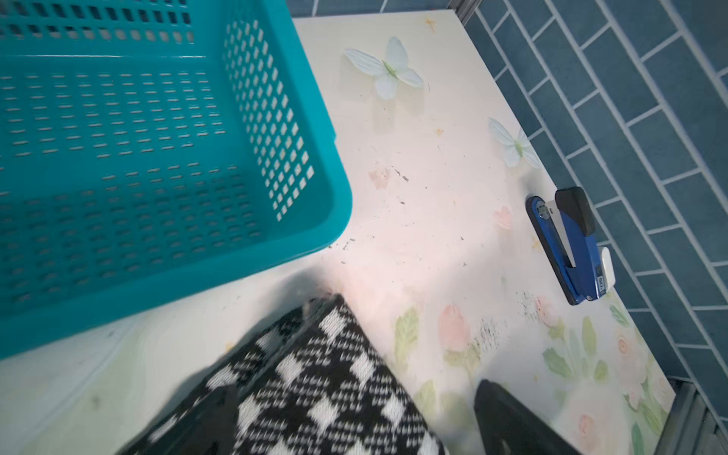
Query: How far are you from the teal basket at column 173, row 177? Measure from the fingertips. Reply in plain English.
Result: The Euclidean distance from the gripper fingertips to the teal basket at column 173, row 177 is 23.1 cm.
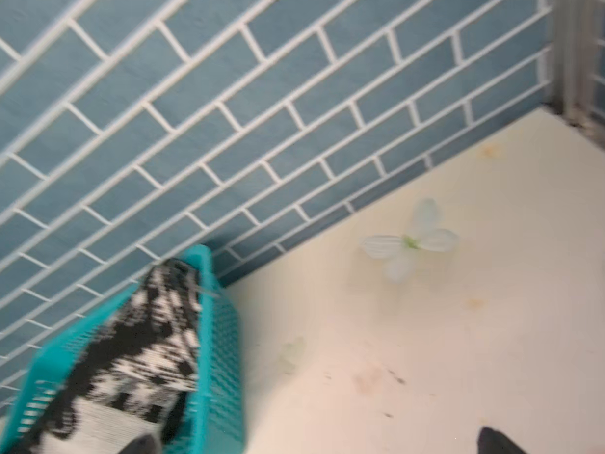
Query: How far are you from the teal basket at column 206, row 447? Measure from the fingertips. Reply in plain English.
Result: The Euclidean distance from the gripper fingertips to the teal basket at column 206, row 447 is 26.3 cm.
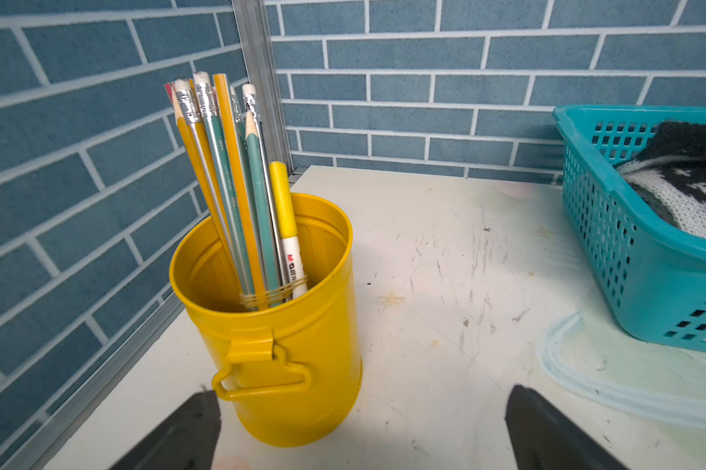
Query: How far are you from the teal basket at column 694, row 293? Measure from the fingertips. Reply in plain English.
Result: The Euclidean distance from the gripper fingertips to the teal basket at column 694, row 293 is 23.3 cm.
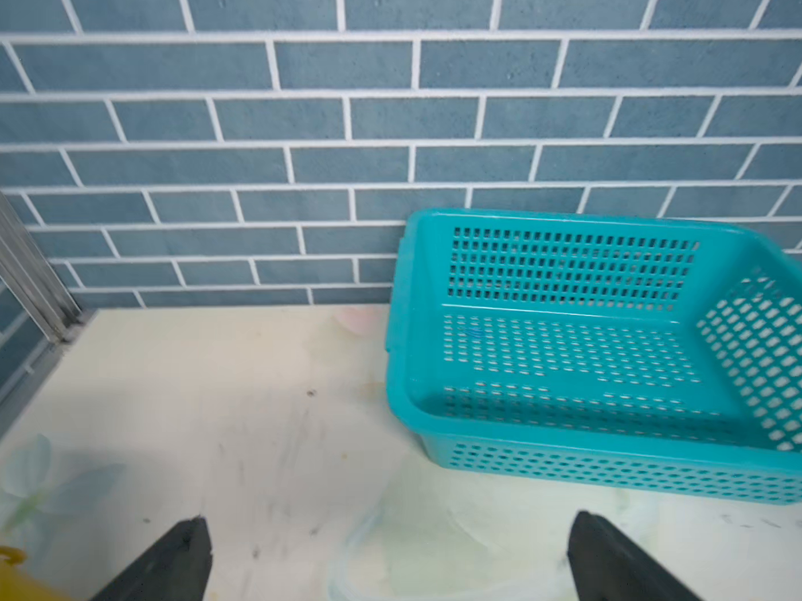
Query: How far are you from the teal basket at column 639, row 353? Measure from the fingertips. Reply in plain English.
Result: The Euclidean distance from the gripper fingertips to the teal basket at column 639, row 353 is 40.6 cm.
